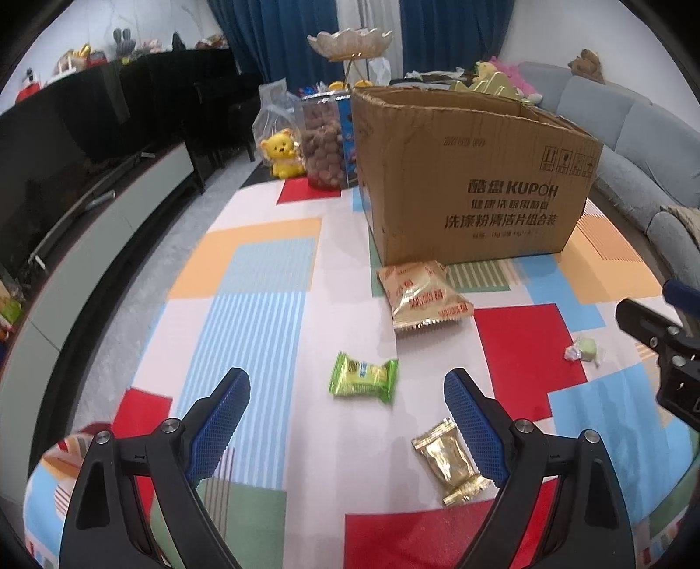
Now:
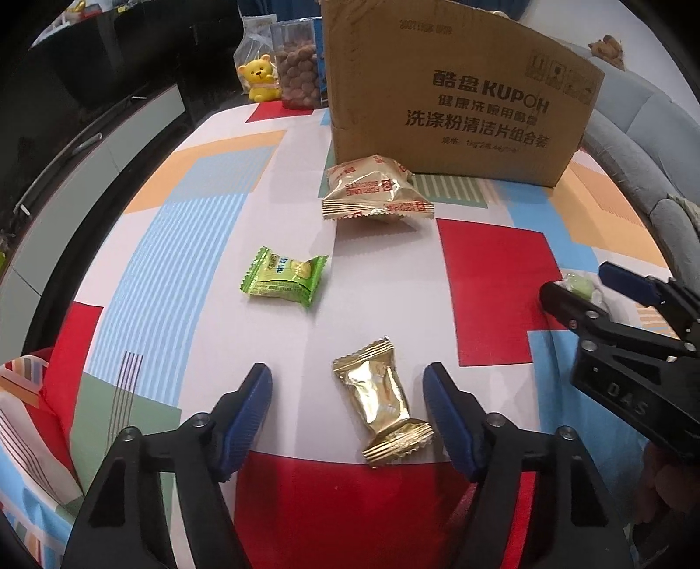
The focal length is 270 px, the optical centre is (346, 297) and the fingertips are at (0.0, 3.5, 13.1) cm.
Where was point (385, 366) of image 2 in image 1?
[452, 439]
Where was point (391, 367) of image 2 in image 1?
[457, 439]
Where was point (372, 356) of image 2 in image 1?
[441, 433]
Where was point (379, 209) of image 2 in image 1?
[435, 318]
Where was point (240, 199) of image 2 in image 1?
[300, 298]
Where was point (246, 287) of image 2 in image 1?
[333, 389]
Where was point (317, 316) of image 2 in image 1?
[394, 407]
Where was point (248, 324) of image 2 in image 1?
[337, 417]
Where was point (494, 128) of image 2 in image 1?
[514, 219]
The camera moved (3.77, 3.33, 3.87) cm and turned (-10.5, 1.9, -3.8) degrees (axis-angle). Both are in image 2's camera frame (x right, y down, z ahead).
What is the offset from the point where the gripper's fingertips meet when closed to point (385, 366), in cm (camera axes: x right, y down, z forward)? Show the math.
Same point in image 1: (452, 439)
Lens distortion: too large to triangulate
Depth by eye: about 11.6 cm
Right of the camera = (x - centre x) * depth / focal length = (385 - 346) * 11.6 / 270 = 1.7 cm
Down from the camera = (y - centre y) * depth / focal length = (366 - 297) * 11.6 / 270 = 3.0 cm
From the fingertips = (right, down, depth) - fingertips = (1.7, 3.0, 11.6) - (0.0, 3.5, 13.1) = (1.7, -0.5, -1.5) cm
Between the fingers? yes
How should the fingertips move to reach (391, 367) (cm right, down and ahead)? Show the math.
Same point in image 1: (457, 439)
Lens distortion: too large to triangulate
Depth by eye: about 11.6 cm
Right of the camera = (x - centre x) * depth / focal length = (391 - 346) * 11.6 / 270 = 1.9 cm
Down from the camera = (y - centre y) * depth / focal length = (367 - 297) * 11.6 / 270 = 3.0 cm
From the fingertips = (right, down, depth) - fingertips = (1.9, 3.0, 11.6) - (0.0, 3.5, 13.1) = (1.9, -0.5, -1.5) cm
Between the fingers? yes
